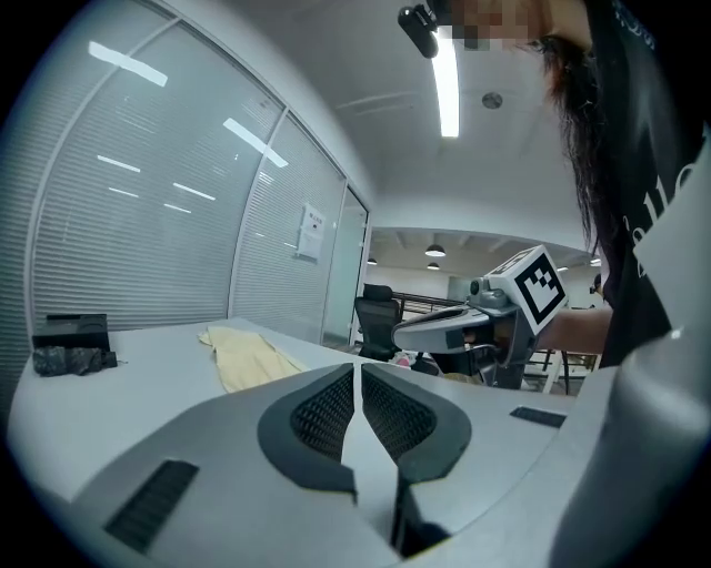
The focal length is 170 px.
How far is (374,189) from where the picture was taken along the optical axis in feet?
8.870

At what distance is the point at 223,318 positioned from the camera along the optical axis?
33.51 inches

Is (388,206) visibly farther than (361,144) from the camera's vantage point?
Yes

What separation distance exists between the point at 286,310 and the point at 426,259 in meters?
3.782

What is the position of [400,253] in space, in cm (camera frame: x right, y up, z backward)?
(117.3, 81.8, -438.7)

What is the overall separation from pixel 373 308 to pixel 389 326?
0.747ft

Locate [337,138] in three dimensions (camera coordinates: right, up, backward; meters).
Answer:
(-0.224, 1.675, -1.560)

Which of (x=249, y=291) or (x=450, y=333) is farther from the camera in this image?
(x=249, y=291)

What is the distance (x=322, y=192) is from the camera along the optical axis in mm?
1554

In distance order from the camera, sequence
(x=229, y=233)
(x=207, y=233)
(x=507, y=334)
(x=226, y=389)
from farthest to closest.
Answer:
(x=229, y=233) > (x=207, y=233) > (x=226, y=389) > (x=507, y=334)

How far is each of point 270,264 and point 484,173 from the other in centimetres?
338.6

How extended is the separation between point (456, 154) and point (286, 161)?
2.935 meters

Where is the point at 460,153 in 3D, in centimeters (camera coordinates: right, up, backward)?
(183.1, 230.9, -224.2)

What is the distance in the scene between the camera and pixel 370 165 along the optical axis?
2.420 meters

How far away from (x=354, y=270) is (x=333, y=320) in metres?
0.865

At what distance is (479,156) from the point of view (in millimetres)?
2106

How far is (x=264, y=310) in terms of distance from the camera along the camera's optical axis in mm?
1144

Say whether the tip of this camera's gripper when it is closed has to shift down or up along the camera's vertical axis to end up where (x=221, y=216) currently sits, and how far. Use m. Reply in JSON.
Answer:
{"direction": "up", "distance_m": 0.433}

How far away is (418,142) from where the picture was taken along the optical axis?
87.68 inches

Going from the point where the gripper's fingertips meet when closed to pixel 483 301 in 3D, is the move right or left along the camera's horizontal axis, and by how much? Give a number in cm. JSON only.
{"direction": "right", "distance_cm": 13.8}

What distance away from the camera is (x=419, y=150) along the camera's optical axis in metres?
2.396

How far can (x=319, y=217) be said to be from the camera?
1.569m

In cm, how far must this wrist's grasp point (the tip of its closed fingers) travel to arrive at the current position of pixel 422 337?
8.2

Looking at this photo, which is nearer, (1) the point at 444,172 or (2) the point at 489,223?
(2) the point at 489,223

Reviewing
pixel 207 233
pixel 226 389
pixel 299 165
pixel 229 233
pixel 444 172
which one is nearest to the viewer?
pixel 226 389

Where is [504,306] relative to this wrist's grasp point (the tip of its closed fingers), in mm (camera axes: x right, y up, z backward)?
(143, 30, -28)

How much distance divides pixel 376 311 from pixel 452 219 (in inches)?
78.31
